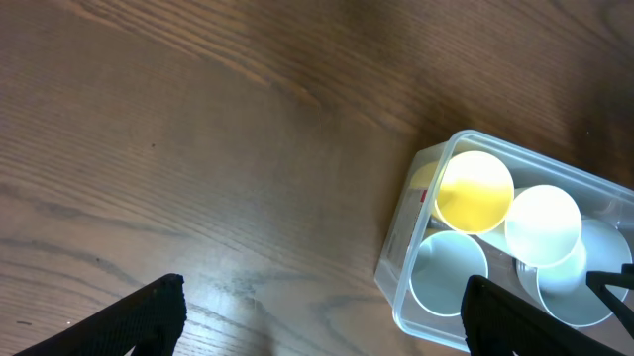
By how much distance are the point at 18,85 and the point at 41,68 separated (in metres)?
0.027

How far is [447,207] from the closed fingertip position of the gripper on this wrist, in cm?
22.8

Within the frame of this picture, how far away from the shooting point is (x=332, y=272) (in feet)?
1.188

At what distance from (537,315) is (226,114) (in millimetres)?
328

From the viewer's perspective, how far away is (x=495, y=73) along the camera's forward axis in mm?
387

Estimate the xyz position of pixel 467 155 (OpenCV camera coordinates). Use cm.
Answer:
(12.7, -2.1, 27.5)

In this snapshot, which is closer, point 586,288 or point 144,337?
point 144,337

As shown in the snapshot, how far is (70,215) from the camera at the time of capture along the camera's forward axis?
1.061 feet

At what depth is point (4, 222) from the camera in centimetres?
31.5

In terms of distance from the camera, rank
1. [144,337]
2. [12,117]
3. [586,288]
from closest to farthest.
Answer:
[144,337]
[12,117]
[586,288]

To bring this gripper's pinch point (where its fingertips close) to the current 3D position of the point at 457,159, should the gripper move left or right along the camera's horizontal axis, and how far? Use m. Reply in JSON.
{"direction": "right", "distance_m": 0.121}

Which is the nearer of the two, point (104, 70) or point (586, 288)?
point (104, 70)

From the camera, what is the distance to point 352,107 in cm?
36.3

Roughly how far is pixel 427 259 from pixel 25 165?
1.367 ft

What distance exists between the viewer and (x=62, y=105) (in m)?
0.321

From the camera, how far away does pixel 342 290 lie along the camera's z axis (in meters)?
0.364

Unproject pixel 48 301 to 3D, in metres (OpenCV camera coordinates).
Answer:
(-0.274, 0.123, 0.322)

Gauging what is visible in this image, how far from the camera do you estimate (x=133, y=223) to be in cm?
33.2

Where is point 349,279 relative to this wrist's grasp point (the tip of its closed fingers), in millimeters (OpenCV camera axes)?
(35, 79, 270)

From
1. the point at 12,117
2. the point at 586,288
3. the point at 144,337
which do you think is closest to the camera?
the point at 144,337

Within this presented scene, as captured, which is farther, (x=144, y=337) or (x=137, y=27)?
(x=137, y=27)

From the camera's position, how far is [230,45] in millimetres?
344

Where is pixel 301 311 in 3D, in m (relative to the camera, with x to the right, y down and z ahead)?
(-0.019, 0.147, 0.358)

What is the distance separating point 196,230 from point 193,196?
3.7cm

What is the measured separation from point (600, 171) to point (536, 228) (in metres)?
0.212

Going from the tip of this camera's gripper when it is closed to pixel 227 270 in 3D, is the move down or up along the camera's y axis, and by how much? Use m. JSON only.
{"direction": "down", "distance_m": 0.064}

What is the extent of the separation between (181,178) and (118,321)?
29.2 cm
